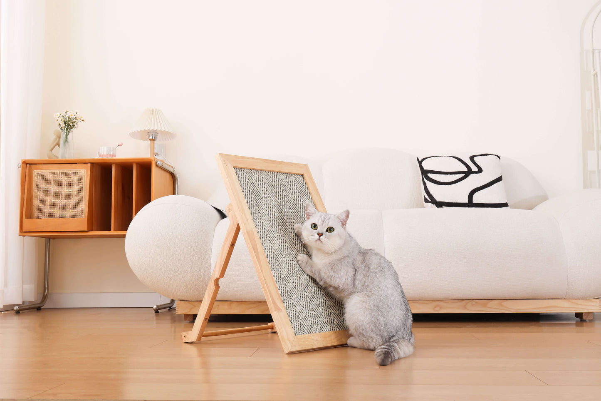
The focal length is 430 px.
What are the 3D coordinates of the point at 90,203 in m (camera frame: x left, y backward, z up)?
(1.13, -2.31, -0.02)

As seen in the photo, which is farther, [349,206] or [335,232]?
[349,206]

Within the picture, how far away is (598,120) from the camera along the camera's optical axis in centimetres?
272

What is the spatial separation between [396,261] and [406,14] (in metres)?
1.87

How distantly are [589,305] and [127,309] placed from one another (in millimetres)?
2357

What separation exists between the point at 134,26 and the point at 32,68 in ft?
2.33

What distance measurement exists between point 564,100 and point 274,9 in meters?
1.99

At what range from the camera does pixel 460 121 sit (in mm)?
2799

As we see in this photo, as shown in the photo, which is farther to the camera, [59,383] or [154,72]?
[154,72]

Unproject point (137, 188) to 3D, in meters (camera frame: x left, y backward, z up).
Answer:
(0.91, -2.39, 0.06)

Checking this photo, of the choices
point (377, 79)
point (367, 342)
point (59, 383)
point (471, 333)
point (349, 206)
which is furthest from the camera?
point (377, 79)

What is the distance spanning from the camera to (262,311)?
1791 mm

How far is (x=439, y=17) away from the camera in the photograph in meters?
2.86

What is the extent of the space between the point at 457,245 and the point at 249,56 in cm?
190

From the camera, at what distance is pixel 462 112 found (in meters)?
2.80

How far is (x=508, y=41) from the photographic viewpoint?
9.22ft

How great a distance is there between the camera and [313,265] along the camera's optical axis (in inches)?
54.0

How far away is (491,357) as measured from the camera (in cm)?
116

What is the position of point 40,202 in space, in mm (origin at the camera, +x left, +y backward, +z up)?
(1394, -2305, -13)

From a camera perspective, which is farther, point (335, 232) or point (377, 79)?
point (377, 79)

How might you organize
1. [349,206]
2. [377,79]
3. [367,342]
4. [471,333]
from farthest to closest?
[377,79], [349,206], [471,333], [367,342]

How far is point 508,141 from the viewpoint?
9.07ft

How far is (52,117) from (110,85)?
439 millimetres
